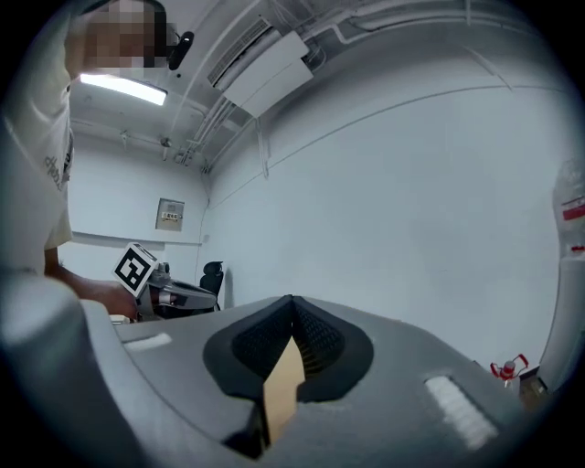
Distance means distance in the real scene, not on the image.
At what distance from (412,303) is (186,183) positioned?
131.11 inches

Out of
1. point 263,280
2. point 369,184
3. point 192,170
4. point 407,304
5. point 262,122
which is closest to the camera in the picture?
point 407,304

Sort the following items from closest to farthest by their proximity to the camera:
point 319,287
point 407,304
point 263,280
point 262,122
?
point 407,304 < point 319,287 < point 263,280 < point 262,122

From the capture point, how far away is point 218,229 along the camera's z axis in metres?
1.96

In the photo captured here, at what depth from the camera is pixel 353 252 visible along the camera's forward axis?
797 millimetres

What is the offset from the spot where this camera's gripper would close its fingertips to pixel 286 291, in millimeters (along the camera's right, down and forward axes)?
(-44, 439, 974)

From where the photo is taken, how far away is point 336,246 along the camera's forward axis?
866 millimetres

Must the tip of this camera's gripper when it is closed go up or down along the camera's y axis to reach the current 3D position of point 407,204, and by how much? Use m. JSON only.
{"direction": "up", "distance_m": 0.202}

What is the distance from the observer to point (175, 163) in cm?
196.9

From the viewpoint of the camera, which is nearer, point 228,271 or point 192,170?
point 228,271

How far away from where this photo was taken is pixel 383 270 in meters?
0.68

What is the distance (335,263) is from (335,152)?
81.0 cm

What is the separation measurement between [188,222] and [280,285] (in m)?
2.10

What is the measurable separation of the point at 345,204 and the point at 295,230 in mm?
433

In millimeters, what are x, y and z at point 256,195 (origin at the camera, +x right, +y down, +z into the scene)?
(-399, -396, 1464)

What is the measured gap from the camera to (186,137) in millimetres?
1722

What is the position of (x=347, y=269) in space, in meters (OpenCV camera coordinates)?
(0.339, 0.234, 0.804)

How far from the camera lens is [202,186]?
2.38 metres

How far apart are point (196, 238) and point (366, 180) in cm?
264.6

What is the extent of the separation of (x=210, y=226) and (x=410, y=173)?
2635mm

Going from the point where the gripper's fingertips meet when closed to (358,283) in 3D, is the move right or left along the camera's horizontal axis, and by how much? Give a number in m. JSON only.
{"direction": "right", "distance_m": 0.400}

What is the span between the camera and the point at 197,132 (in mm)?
1582

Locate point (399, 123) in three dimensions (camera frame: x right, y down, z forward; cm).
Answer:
(71.0, -71.3, 63.9)

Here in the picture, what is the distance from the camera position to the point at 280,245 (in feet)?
3.86

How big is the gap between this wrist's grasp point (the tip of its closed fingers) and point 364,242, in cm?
78.5

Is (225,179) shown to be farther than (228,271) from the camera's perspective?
Yes

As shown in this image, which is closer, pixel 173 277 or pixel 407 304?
pixel 407 304
